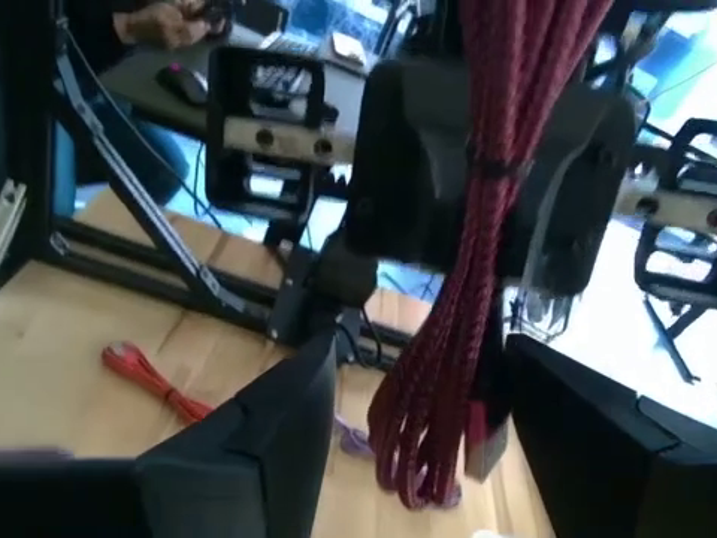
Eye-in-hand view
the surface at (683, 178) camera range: 0.147 metres
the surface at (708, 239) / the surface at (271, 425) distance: 0.158 metres
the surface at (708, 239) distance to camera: 0.154 metres
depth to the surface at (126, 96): 0.858 metres
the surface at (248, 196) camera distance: 0.180 metres
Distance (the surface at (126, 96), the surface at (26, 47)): 0.431 metres
